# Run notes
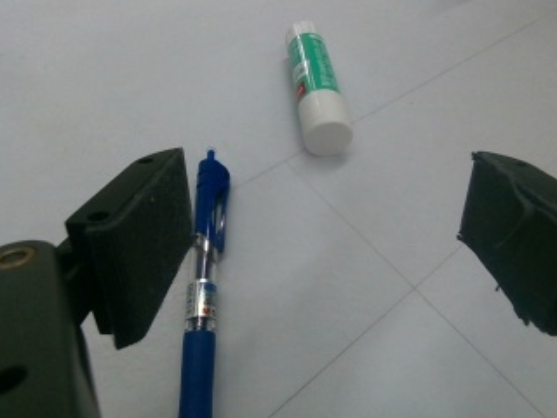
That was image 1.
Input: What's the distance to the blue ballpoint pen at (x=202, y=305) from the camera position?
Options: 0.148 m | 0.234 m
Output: 0.148 m
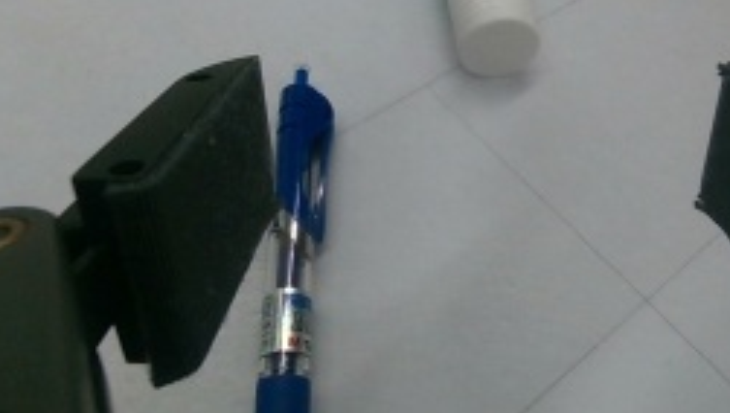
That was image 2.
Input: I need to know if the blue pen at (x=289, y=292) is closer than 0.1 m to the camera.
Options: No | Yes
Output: No
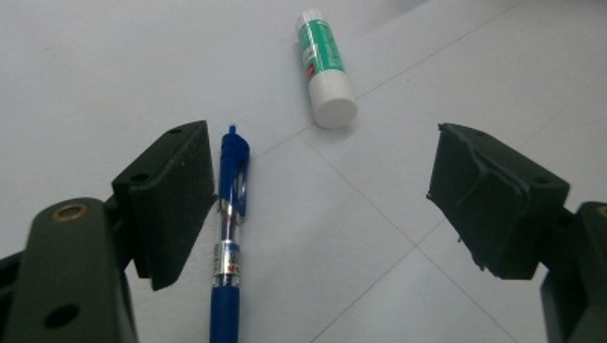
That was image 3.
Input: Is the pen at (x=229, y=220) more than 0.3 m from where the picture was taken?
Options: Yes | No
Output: No
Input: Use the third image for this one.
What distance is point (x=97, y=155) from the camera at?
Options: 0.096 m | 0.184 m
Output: 0.184 m
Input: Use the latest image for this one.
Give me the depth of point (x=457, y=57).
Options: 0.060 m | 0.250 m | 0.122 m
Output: 0.250 m
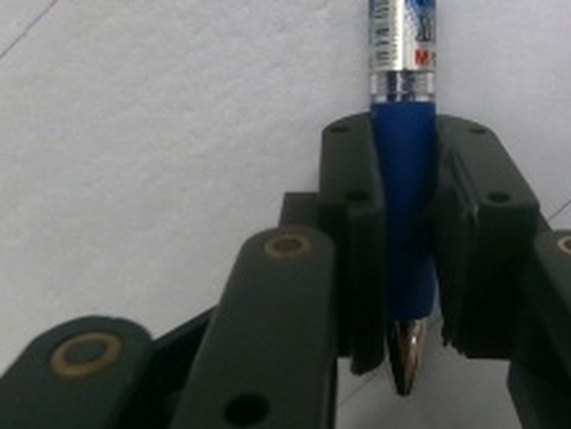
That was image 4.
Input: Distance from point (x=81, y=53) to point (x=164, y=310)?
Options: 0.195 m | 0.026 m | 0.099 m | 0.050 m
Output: 0.050 m
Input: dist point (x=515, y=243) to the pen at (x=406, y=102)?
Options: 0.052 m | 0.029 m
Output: 0.029 m
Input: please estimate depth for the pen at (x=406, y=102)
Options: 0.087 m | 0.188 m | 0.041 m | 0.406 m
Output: 0.087 m
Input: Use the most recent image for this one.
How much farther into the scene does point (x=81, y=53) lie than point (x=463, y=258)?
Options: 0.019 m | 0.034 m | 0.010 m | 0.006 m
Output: 0.034 m
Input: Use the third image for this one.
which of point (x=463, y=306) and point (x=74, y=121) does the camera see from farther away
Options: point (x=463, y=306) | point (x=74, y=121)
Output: point (x=74, y=121)
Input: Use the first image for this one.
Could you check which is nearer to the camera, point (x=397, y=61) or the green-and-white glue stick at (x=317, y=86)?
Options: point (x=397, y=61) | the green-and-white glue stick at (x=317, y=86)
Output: the green-and-white glue stick at (x=317, y=86)
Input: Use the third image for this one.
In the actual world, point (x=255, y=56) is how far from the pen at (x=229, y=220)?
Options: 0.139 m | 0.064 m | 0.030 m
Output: 0.139 m
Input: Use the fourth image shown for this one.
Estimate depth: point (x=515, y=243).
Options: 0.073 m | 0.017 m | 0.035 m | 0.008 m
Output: 0.073 m
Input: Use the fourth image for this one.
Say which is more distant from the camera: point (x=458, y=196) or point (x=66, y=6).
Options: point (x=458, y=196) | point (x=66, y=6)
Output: point (x=66, y=6)
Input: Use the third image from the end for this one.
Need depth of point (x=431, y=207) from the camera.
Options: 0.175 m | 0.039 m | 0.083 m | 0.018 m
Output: 0.175 m
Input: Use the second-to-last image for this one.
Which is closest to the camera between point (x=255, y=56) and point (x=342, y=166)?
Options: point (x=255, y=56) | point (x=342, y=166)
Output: point (x=342, y=166)
